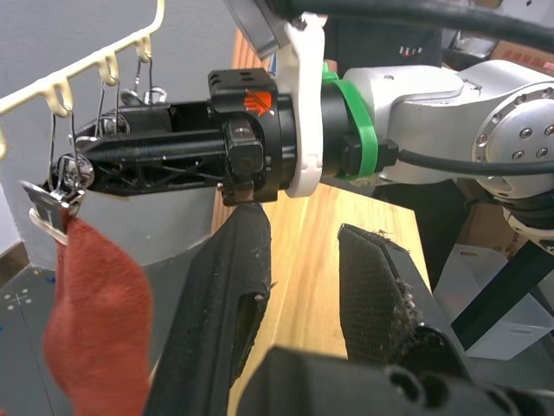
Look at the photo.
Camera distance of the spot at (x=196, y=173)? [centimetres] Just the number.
13.9
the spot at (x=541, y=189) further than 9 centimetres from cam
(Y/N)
Y
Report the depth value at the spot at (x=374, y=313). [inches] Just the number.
2.9
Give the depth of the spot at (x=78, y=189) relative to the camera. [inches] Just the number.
5.0
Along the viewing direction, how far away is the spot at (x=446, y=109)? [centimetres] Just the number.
15.7
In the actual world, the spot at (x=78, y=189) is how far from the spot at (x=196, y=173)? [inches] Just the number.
1.8
